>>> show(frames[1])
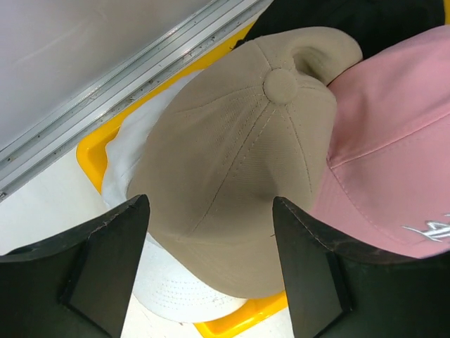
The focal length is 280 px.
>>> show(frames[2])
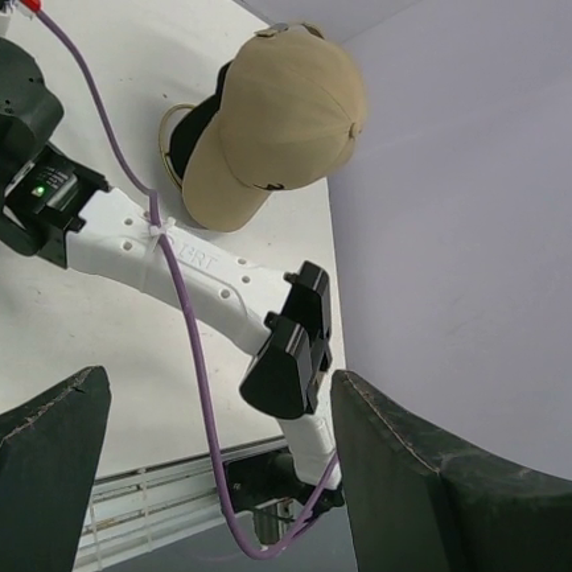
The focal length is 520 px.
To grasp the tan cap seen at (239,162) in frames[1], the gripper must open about 0.11 meters.
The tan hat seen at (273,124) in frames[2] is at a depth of 0.55 meters.
